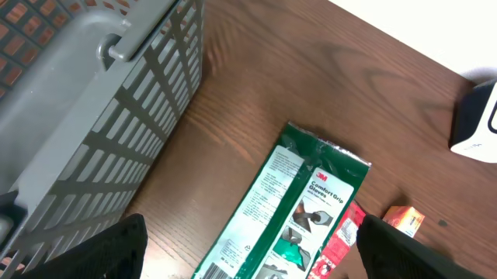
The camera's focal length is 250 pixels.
**Question:** Project the fingertip-to-red packet at pixel column 342, row 240 vector onto the approach axis: how long is it? Roughly is fine.
**Answer:** 19 centimeters

**Question:** How far in front of the end effector tip, along its axis, is the grey basket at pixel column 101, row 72? Roughly is fine.
**Answer:** 10 centimeters

**Question:** Determine the left-right offset of the grey basket from the fingertips. Roughly is fine.
**Answer:** left: 10 centimeters

**Question:** Where does the red packet at pixel column 342, row 240 sit, left or right, with respect to the gripper?
**Answer:** right

